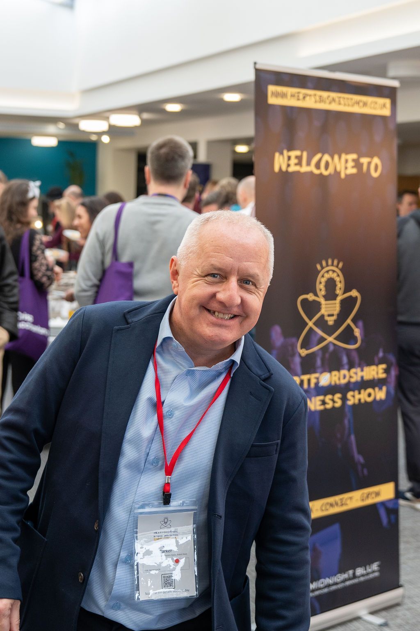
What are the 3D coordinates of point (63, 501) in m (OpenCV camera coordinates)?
(-0.29, 0.37, 1.41)

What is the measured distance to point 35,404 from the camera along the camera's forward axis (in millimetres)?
1379

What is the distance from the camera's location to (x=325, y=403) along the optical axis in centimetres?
261

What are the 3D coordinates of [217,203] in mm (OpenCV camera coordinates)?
(62, -919, 5859)

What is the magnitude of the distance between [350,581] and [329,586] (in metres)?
0.11

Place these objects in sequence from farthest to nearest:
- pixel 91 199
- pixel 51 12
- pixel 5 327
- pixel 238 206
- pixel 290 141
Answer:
pixel 51 12
pixel 238 206
pixel 91 199
pixel 5 327
pixel 290 141

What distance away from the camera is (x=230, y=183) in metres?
6.05

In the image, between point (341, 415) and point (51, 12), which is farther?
point (51, 12)

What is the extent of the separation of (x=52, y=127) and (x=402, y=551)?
12.1m

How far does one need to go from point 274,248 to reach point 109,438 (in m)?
1.24

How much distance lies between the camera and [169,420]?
1.42 m

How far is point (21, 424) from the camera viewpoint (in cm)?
137

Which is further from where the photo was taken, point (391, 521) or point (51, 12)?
point (51, 12)

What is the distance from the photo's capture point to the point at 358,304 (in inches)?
104

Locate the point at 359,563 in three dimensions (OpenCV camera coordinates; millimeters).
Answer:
(571, 946, 2729)

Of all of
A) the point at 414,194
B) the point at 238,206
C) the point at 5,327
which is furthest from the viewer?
the point at 414,194

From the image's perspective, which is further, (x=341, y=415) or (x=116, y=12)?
(x=116, y=12)

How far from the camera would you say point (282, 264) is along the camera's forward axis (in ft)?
7.96

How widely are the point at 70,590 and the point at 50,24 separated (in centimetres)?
1210

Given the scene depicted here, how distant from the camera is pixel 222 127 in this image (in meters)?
12.1

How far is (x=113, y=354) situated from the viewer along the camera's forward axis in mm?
1423

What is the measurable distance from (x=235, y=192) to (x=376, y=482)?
12.2 feet

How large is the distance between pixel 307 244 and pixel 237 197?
3243mm
